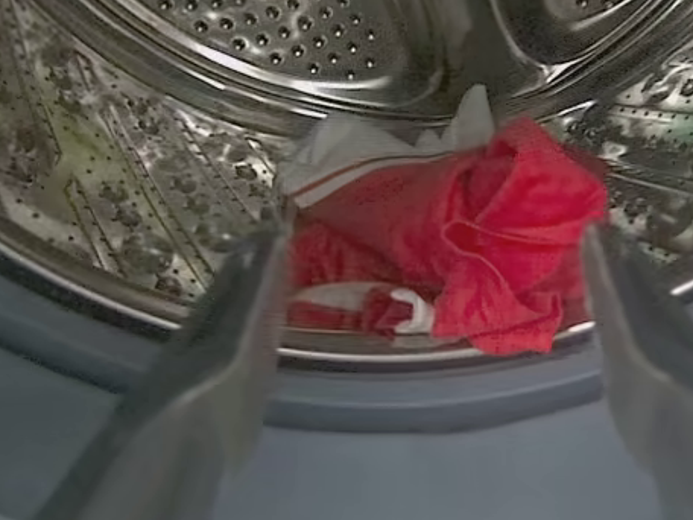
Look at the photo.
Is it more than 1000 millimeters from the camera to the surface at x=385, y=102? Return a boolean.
False
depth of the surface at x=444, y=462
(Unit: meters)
About 0.240 meters.
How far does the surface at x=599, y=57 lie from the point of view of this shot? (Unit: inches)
Depth: 20.1 inches.
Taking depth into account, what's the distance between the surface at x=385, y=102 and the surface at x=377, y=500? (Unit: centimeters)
The distance is about 37.3 centimeters.
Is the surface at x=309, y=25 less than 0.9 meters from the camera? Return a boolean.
True
